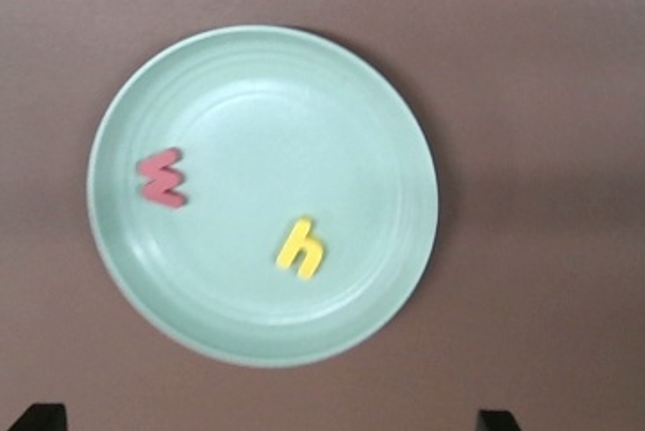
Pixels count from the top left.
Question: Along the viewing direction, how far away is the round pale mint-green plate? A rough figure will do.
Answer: Approx. 40 cm

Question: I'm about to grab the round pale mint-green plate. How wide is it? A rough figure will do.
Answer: Approx. 20 cm

